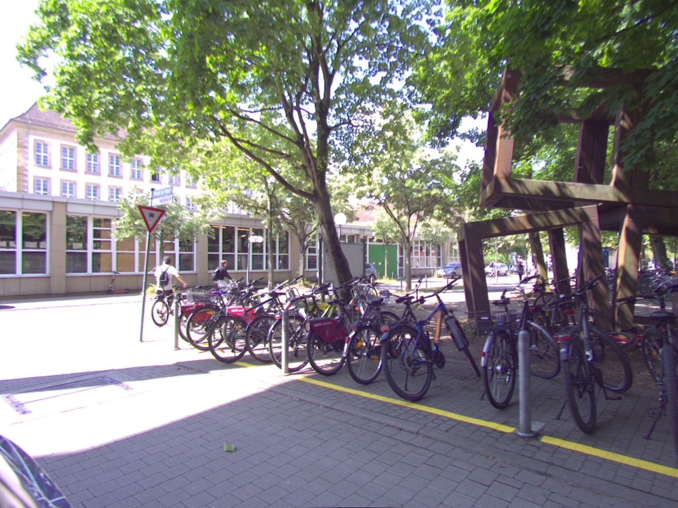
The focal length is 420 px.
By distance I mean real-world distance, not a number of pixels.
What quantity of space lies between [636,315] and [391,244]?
2907 cm

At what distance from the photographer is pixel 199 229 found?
22900 mm

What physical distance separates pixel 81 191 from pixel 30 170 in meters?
5.75

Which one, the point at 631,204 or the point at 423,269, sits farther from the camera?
the point at 423,269

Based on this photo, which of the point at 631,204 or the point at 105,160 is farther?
the point at 105,160

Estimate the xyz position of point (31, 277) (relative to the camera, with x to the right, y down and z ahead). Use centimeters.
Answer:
(-1487, 109, 2123)

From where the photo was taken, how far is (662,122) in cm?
394

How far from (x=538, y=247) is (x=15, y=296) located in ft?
77.2

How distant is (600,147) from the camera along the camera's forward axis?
859 cm

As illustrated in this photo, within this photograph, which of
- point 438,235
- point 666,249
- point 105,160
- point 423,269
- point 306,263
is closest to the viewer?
point 666,249

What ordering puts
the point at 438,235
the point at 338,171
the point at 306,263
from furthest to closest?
the point at 438,235
the point at 306,263
the point at 338,171

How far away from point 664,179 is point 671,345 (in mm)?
21144

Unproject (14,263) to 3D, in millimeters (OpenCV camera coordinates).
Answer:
(-15222, 423, 20595)

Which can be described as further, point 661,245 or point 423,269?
point 423,269

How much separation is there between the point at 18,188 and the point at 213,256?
3994 centimetres

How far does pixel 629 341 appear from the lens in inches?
267

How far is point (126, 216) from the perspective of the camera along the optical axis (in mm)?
20216

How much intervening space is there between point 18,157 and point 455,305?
58.3 meters

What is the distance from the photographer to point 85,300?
840 inches

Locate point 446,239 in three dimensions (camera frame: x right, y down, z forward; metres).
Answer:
(10.60, -1.41, 41.13)

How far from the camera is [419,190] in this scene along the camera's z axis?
21383 millimetres

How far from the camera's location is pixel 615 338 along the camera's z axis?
6076 mm

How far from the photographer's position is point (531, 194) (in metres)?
7.08
